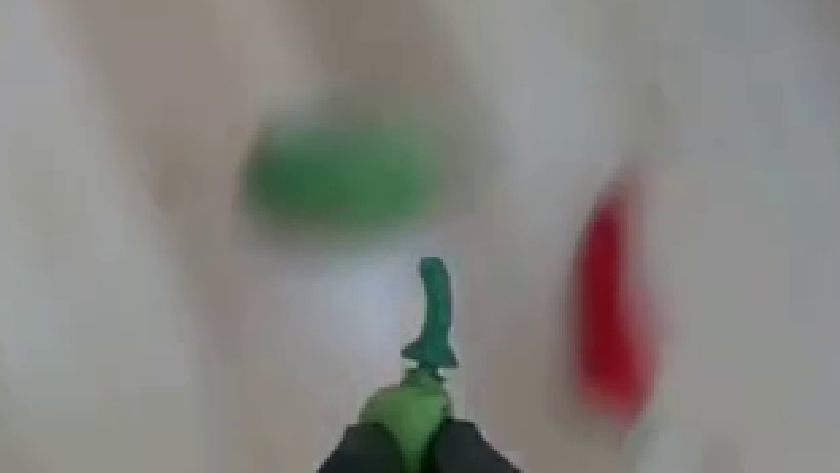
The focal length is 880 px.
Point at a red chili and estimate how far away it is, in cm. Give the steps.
Location: (606, 301)
Opposite edges: (604, 196), (618, 420)
Apparent span = √((618 − 604)² + (420 − 196)²) = 224 px
Real span ≈ 5.2 cm
Depth = focal length × real span ÷ apparent span = 880 × 5.2 ÷ 224 = 20.4 cm
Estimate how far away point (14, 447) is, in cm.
18.3
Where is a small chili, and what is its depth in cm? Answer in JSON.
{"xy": [406, 406], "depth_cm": 10.7}
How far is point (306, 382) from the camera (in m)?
0.194
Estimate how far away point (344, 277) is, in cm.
19.8
